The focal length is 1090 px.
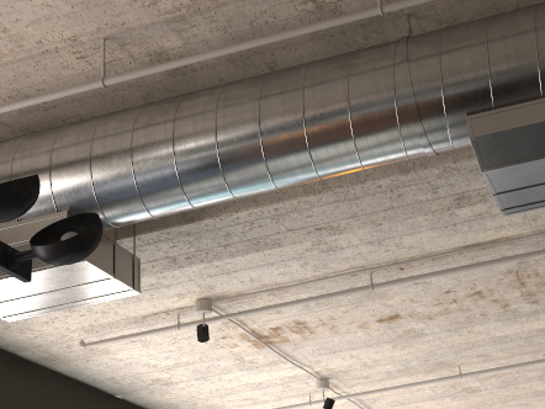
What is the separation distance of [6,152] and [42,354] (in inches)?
133

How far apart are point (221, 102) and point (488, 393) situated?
6.39m

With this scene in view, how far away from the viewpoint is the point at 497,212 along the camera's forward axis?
6.01 metres

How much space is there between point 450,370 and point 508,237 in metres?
2.92

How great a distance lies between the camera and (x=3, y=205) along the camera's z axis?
8.71ft

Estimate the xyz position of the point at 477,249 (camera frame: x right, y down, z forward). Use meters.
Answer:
(1.23, 0.27, 6.51)

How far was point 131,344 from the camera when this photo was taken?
7.66 meters

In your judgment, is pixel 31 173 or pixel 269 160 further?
pixel 31 173

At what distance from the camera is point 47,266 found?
4571 millimetres

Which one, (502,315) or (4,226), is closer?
(4,226)

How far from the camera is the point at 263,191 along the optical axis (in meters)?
4.37

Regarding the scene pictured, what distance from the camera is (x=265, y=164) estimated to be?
4.22 m

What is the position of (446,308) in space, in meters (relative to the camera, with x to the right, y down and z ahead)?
(1.20, 0.71, 7.52)

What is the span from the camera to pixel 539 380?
9.61m

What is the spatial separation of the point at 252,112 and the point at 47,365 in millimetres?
4296

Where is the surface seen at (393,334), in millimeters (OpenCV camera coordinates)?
(881, 937, 7967)

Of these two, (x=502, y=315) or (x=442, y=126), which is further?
(x=502, y=315)

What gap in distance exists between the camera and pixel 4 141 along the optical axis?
469 cm

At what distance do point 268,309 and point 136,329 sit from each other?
3.24ft

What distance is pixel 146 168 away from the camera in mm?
4333

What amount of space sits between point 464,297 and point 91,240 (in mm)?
4748

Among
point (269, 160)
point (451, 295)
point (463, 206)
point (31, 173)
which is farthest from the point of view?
point (451, 295)

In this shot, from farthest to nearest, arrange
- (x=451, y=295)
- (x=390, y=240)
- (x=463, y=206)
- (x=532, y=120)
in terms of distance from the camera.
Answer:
(x=451, y=295) → (x=390, y=240) → (x=463, y=206) → (x=532, y=120)
